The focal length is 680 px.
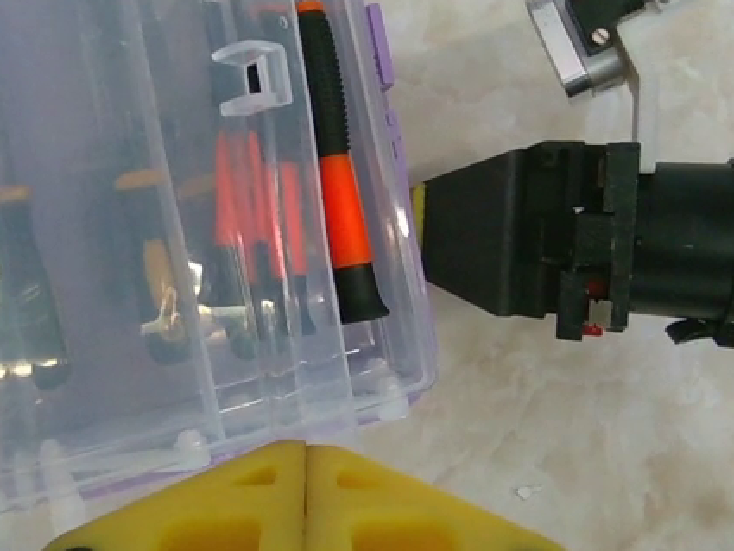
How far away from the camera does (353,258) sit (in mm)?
198

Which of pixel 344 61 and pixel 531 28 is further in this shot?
pixel 531 28

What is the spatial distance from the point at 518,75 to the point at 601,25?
0.417 ft

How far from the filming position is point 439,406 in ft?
1.097

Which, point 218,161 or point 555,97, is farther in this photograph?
point 555,97

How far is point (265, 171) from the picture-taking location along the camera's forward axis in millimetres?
194

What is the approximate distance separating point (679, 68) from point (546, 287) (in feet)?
0.768

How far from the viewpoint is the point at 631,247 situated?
0.717ft

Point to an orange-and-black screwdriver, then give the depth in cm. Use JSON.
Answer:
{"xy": [339, 173], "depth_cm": 19.7}

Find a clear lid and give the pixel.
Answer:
(88, 71)

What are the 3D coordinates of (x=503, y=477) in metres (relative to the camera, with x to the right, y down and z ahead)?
(0.066, 0.098, 0.345)

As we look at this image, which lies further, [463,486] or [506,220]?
[463,486]

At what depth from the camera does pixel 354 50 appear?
0.655 ft

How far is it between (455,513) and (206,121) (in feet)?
0.481

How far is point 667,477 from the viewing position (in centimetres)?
38.3

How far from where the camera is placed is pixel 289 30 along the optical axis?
0.637 ft

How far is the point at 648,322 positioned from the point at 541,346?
0.069m

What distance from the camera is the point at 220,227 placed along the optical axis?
19.2 centimetres

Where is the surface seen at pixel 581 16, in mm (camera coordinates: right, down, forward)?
(74, -90, 238)
